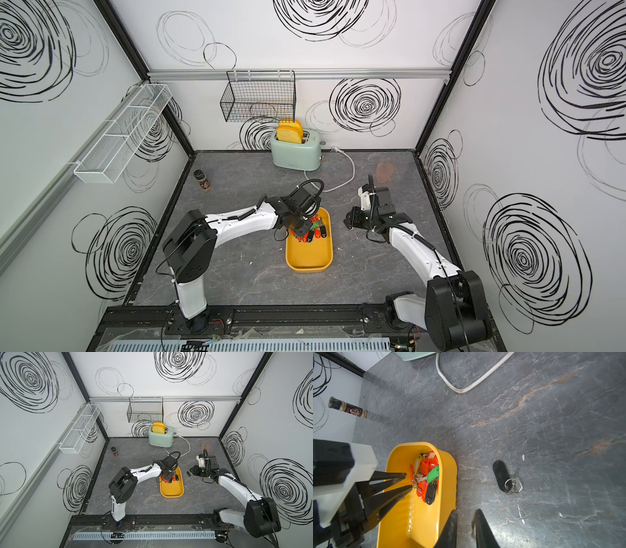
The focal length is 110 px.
Checking alignment with the black tag near (x=501, y=477): does the arm go left or right? Return JSON.
Answer: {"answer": "right"}
Along the approach vector, what's the offset from the TCP to the black tag near (x=501, y=477)? (in cm) Return JSON.
Answer: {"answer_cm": 8.2}
Report the distance the keys near (x=428, y=477) lies ahead of the fingertips along the gripper's heading. (in cm) Return JSON.
Answer: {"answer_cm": 12.8}
can u tell if the keys near (x=428, y=477) is left or right of gripper
Return JSON.
Answer: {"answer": "left"}
